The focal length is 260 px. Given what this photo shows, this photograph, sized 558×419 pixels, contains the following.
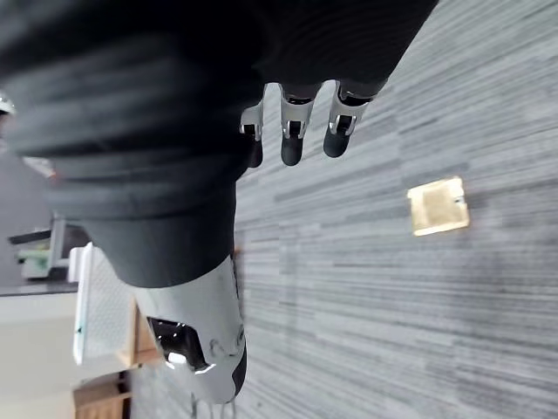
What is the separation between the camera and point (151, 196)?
0.055 m

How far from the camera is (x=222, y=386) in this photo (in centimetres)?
9.0

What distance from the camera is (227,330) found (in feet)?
0.282

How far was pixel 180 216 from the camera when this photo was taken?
0.060 meters

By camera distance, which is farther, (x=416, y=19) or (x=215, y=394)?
(x=215, y=394)

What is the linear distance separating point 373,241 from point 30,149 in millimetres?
790

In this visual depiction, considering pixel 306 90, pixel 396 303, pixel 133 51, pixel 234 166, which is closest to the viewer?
pixel 133 51

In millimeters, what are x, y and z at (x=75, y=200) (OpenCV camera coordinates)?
(-41, -4, 55)

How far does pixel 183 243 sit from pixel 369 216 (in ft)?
2.545

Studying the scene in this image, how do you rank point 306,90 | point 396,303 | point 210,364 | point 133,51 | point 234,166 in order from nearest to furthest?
1. point 133,51
2. point 234,166
3. point 210,364
4. point 306,90
5. point 396,303

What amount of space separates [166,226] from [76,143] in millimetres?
23

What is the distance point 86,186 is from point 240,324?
65 mm

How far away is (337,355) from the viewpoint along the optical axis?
2.708 feet

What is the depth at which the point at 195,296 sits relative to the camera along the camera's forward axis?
0.241 ft

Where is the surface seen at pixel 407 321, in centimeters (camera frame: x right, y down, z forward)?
(34.8, 26.3, 67.9)

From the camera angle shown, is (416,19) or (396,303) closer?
(416,19)

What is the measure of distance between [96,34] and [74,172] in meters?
0.028

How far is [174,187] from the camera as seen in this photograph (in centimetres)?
5.4

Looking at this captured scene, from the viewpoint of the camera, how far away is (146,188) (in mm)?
54

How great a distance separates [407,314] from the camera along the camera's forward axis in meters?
0.680

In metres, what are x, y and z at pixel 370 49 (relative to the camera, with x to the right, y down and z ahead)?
(0.025, -0.044, 0.069)

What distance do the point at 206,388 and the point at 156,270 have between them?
0.163ft

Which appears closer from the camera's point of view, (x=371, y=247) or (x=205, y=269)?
(x=205, y=269)
